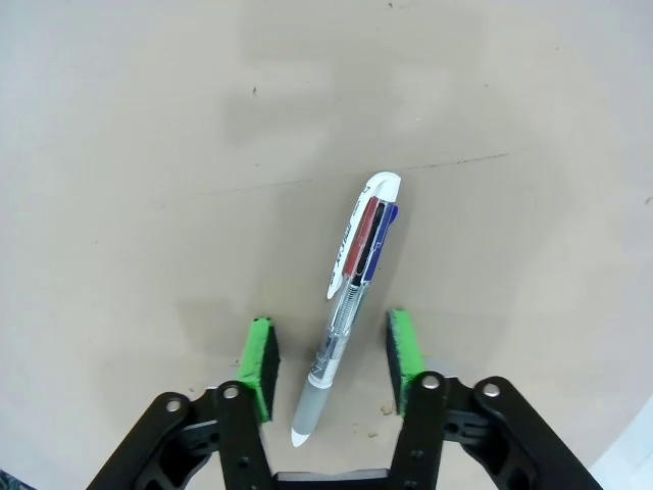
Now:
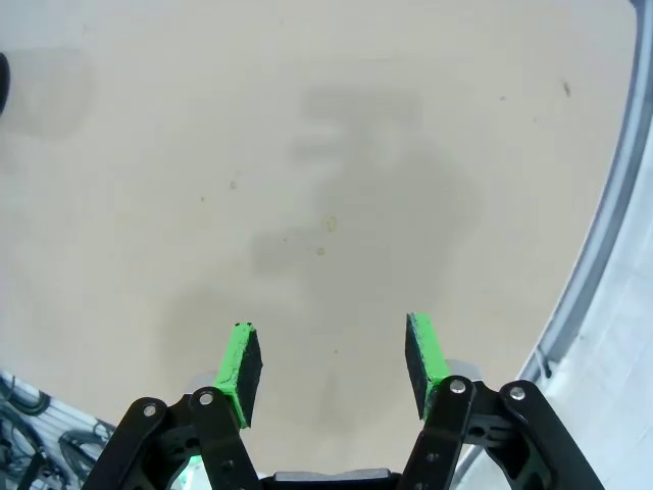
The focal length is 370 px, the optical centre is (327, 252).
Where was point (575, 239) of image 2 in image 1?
out of view
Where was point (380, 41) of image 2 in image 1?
[474, 116]
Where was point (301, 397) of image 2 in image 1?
out of view
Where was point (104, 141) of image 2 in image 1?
[29, 311]
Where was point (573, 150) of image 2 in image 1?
out of view
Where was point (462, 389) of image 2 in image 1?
on the gripper
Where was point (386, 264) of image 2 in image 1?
hidden
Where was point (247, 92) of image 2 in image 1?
[220, 242]
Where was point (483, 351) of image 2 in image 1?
hidden
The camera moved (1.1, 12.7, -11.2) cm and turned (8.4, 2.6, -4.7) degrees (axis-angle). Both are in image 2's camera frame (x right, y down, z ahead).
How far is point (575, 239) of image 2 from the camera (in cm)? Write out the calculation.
In image 1: out of view, so can't triangulate
Depth ≈ 29.0 cm
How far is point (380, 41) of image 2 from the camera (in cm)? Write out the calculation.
In image 1: (474, 116)
Lens distortion: too large to triangulate
Depth ≈ 23.7 cm
